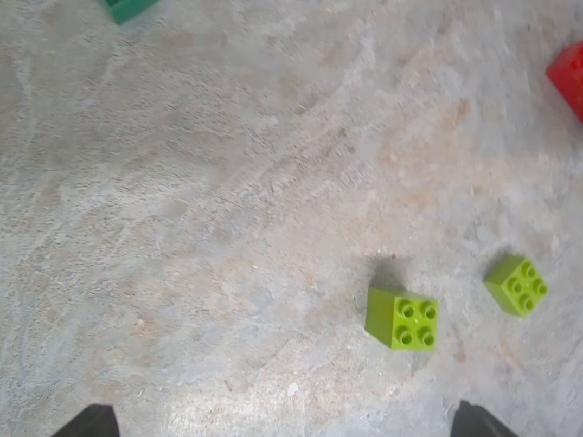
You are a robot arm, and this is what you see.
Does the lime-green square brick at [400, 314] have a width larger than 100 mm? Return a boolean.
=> False
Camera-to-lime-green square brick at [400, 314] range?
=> 230 mm.
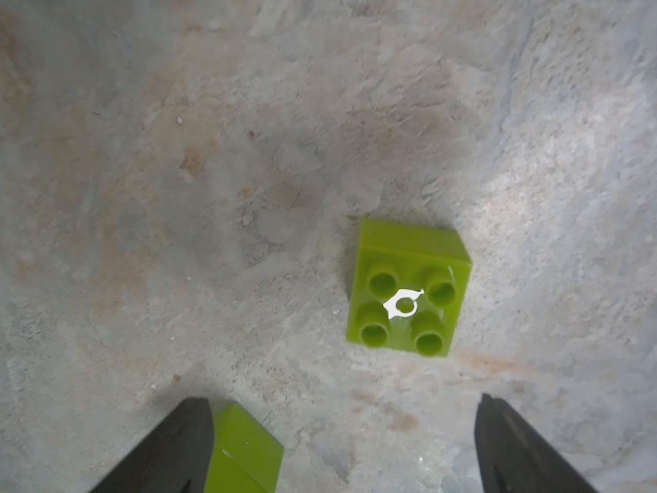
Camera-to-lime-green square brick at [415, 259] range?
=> 101 mm.
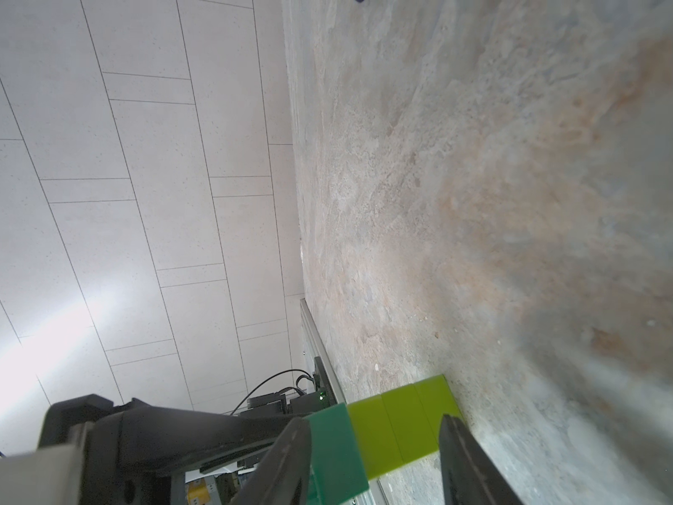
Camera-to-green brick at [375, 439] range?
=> 139 mm.
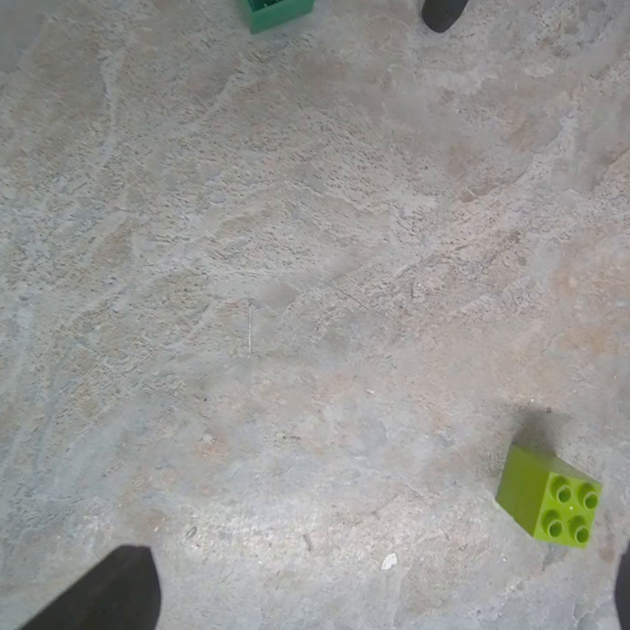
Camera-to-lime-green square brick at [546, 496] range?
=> 240 mm.
